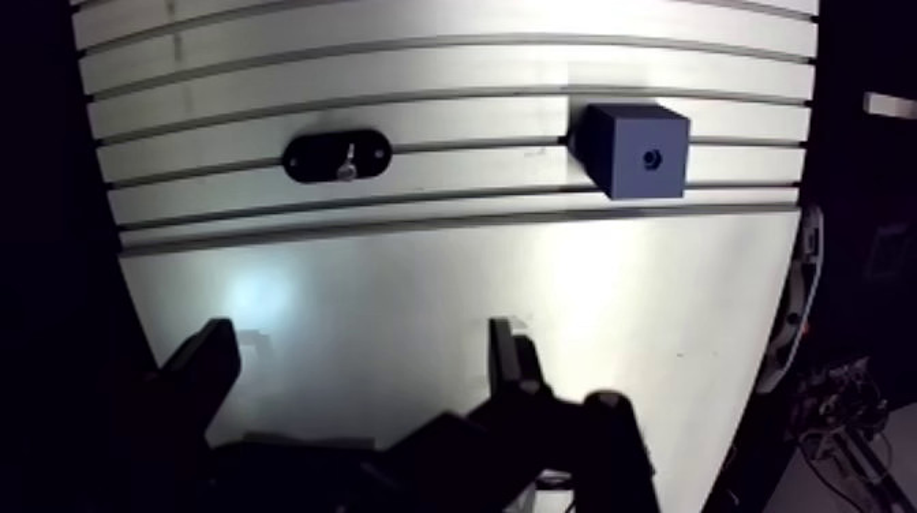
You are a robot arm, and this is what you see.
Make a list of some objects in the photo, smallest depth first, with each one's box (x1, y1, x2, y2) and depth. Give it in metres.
blue box: [570, 104, 689, 199]; 0.424 m
silver key: [337, 143, 358, 181]; 0.441 m
black oval plate: [281, 130, 392, 183]; 0.470 m

